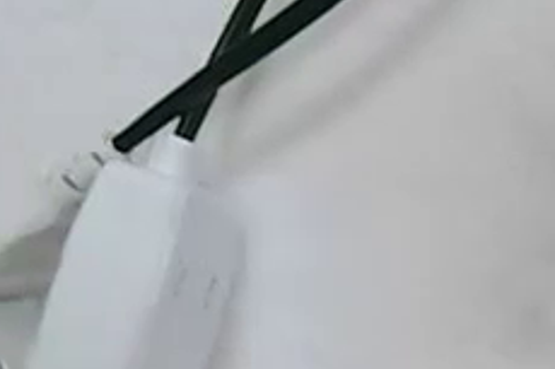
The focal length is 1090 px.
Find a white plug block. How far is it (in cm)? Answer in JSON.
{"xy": [126, 341], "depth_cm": 19.8}
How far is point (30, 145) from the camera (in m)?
0.230
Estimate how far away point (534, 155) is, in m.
0.187
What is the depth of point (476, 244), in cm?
19.1
